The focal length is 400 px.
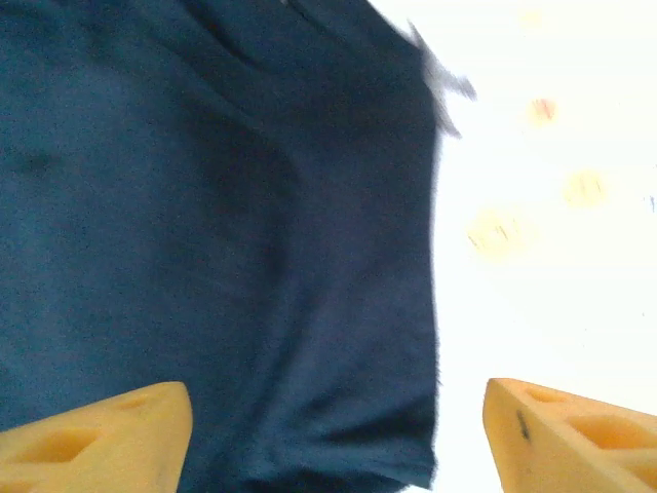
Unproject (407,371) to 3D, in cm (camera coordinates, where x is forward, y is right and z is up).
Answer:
(18.7, 3.5, -5.8)

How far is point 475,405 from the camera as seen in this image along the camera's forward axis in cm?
18.2

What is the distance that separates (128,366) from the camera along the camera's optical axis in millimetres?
204

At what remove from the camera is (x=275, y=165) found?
0.195m

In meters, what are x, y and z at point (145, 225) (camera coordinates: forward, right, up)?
(0.202, -0.094, 0.011)

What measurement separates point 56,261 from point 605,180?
269 millimetres

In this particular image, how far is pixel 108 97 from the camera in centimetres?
20.4

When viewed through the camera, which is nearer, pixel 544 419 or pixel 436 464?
pixel 544 419

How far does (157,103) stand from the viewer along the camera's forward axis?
0.202 m

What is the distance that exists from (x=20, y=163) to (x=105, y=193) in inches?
2.16

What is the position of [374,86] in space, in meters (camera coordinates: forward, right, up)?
(0.188, 0.020, 0.075)

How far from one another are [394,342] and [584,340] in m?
0.084

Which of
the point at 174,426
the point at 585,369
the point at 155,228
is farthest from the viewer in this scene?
the point at 155,228

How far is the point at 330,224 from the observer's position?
192 millimetres

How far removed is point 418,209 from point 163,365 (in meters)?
0.148

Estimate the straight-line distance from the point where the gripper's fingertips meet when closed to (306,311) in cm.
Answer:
10.1

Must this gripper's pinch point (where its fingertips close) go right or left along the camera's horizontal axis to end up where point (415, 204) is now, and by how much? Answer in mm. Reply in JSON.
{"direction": "right", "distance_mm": 38}

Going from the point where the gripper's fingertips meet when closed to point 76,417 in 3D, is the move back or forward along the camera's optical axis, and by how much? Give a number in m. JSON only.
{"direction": "back", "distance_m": 0.020}

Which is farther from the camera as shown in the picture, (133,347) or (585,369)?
(133,347)

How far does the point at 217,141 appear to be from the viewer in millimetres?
199

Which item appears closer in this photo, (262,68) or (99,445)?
(99,445)

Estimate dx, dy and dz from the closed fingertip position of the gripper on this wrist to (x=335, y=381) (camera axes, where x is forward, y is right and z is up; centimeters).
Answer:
(9.9, 0.1, -2.9)

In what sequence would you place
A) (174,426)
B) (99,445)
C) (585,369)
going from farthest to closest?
(585,369), (174,426), (99,445)

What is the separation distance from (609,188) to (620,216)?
0.043 ft

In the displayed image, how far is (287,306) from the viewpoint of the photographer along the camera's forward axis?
195mm

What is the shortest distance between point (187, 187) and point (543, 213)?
0.554 feet

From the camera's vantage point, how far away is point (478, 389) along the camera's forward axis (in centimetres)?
18.2
